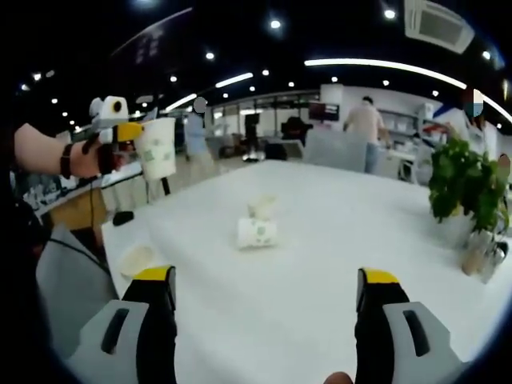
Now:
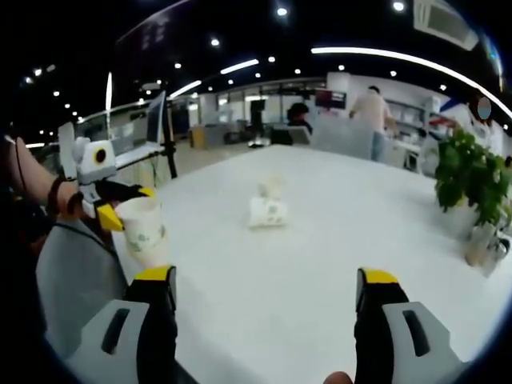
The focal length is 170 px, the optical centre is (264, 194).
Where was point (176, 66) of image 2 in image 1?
[171, 79]
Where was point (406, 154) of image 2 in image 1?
[400, 163]
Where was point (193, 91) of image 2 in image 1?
[188, 105]
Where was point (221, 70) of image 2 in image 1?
[216, 84]
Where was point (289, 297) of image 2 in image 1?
[278, 318]
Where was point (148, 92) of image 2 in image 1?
[144, 104]
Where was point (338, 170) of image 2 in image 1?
[331, 184]
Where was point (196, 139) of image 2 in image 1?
[191, 153]
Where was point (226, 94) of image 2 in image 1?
[221, 107]
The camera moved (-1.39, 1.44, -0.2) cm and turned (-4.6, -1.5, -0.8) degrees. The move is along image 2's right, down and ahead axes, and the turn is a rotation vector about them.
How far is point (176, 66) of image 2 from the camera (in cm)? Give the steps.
Match in image 1: (171, 79)
Lens distortion: too large to triangulate
Depth ≈ 320.8 cm
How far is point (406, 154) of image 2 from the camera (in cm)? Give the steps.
Match in image 1: (400, 163)
Lens distortion: too large to triangulate
Depth ≈ 193.3 cm
